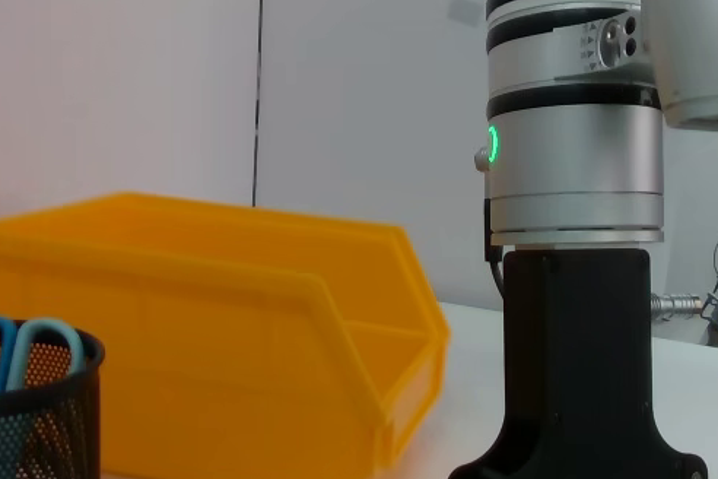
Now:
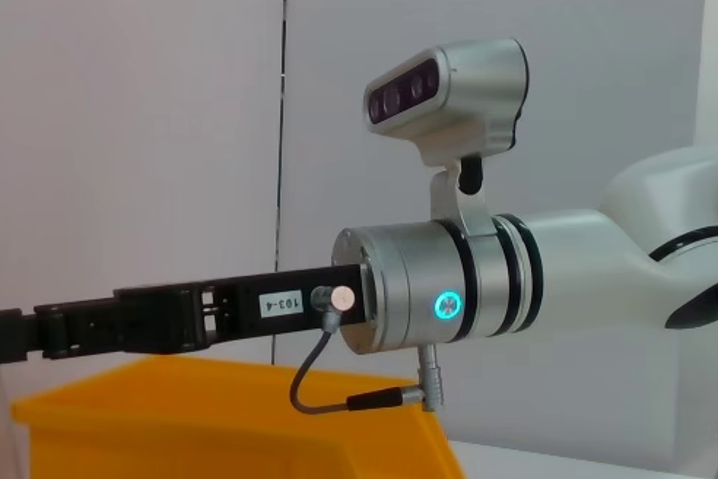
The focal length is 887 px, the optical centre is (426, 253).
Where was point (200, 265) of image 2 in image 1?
[175, 105]
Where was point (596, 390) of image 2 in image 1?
hidden
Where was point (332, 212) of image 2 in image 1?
[317, 58]
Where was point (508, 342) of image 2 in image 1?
hidden
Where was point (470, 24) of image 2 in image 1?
out of view
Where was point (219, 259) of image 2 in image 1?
[196, 101]
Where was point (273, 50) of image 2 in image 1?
out of view
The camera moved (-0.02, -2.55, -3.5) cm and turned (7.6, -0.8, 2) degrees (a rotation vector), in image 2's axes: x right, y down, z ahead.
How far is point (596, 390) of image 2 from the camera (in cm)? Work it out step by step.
Same point in image 1: hidden, so can't triangulate
Estimated depth ≈ 82.7 cm
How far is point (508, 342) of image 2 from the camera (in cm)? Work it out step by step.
Same point in image 1: hidden, so can't triangulate
Estimated depth ≈ 84.9 cm
